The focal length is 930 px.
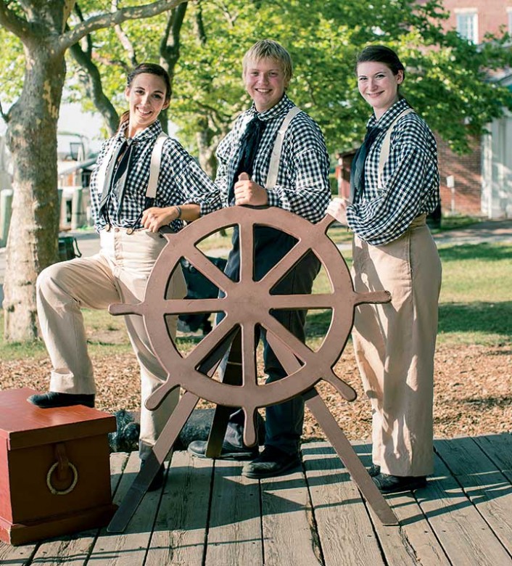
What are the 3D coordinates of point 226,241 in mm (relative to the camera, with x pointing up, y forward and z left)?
(895, 20000, 630)

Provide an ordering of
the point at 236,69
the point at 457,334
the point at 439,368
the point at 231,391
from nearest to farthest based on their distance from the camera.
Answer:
the point at 231,391 < the point at 439,368 < the point at 457,334 < the point at 236,69

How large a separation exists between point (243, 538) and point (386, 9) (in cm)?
1712

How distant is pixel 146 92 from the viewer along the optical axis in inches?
164

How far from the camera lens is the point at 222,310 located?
143 inches

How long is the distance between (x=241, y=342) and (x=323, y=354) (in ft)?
2.04

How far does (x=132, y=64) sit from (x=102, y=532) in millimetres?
14307

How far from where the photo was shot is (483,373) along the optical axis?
7.47 meters

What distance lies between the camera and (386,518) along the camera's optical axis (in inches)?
143

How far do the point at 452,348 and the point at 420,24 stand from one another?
13236 mm

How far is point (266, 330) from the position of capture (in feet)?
12.1

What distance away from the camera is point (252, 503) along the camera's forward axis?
3.92 metres

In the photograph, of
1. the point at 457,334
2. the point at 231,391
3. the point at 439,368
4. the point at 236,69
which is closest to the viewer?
the point at 231,391

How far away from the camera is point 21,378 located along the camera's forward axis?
766 cm

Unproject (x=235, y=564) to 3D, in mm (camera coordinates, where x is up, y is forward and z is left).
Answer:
(-1001, 3320, 74)

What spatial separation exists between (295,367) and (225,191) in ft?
3.24

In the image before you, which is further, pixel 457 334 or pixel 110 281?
pixel 457 334

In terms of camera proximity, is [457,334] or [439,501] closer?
[439,501]

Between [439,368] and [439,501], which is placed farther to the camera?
[439,368]

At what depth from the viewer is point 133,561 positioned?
3359 millimetres

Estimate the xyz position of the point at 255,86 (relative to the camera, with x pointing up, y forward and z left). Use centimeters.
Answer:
(87, 414, 0)

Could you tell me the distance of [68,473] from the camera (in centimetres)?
367

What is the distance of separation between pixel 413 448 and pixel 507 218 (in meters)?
23.9
